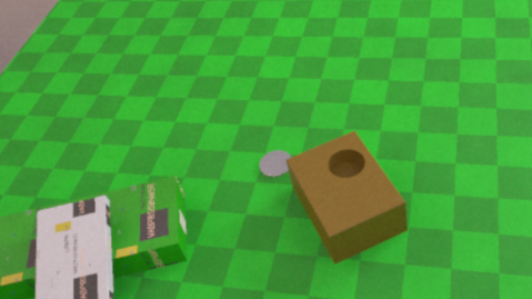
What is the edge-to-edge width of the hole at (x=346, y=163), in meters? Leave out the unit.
0.02
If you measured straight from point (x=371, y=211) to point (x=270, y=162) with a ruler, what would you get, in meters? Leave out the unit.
0.10
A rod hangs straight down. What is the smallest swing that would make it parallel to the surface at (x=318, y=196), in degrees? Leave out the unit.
90
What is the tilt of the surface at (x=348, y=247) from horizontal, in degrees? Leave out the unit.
90
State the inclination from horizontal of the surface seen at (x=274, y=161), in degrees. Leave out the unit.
0
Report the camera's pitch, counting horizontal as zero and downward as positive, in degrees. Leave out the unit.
46
